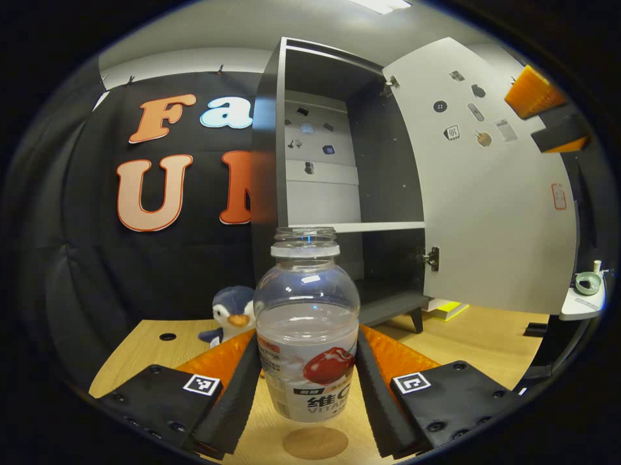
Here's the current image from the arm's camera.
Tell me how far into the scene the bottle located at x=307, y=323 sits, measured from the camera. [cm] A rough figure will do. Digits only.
9

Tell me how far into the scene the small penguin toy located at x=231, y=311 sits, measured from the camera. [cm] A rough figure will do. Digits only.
32

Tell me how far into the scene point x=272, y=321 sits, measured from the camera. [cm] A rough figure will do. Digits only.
10

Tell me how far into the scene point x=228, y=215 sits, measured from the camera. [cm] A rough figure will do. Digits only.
64

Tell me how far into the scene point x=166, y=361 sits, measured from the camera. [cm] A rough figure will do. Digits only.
30

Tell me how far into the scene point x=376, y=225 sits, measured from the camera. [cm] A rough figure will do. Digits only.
36

